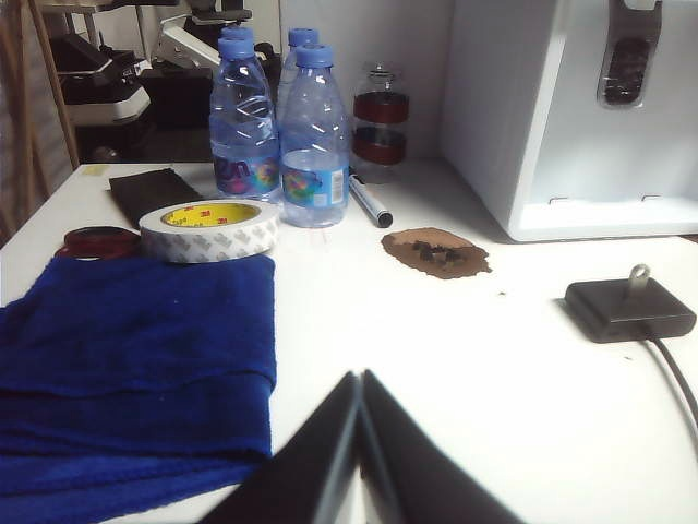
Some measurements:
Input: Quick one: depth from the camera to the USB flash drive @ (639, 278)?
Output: about 359 millimeters
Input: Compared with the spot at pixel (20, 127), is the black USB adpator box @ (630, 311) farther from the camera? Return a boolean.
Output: false
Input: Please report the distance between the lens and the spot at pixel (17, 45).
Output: about 1545 millimeters
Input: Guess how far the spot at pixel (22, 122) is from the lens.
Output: about 1625 millimeters
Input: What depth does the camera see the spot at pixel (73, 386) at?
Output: about 270 millimeters
